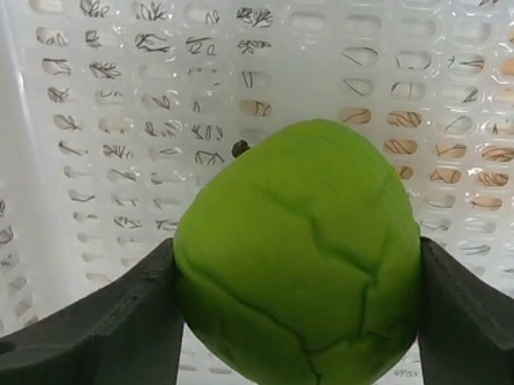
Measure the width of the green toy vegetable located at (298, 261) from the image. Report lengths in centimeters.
Around 6.1 centimeters

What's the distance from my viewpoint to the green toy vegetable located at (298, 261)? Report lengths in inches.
Around 4.6 inches

